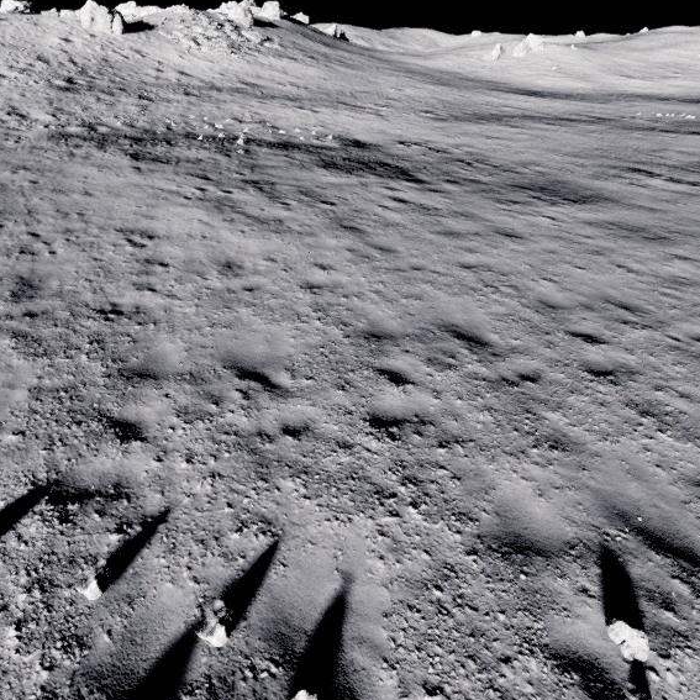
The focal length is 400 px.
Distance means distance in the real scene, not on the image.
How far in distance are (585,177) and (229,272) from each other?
54.5 ft

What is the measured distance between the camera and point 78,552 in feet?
13.6

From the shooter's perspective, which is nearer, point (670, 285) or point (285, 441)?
point (285, 441)

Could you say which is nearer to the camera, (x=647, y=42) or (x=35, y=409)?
(x=35, y=409)

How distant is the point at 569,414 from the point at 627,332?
10.5 feet

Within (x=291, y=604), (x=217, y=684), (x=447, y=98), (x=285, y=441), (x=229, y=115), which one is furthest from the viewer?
(x=447, y=98)

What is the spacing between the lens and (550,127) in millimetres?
27059

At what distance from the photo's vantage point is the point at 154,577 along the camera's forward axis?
404 centimetres

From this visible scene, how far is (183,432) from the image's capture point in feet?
17.9

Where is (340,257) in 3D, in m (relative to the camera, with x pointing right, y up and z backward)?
(-0.27, 2.39, -10.09)

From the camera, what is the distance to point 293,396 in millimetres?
6154

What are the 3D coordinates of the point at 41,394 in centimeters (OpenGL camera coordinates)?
(-469, -67, -581)

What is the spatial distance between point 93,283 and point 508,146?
866 inches

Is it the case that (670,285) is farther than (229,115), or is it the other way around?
(229,115)

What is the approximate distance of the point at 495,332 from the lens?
789 cm

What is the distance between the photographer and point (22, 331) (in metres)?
6.92

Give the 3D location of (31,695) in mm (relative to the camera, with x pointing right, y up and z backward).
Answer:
(-2675, -2894, -3267)

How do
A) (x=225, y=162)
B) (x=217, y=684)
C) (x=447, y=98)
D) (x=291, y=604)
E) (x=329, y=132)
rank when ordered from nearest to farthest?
(x=217, y=684), (x=291, y=604), (x=225, y=162), (x=329, y=132), (x=447, y=98)

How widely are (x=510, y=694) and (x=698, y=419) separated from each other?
527 cm

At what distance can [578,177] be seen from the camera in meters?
17.5

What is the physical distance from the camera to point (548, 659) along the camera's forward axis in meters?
3.79

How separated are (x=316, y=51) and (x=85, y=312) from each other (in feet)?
192

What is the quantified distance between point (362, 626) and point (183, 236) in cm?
992
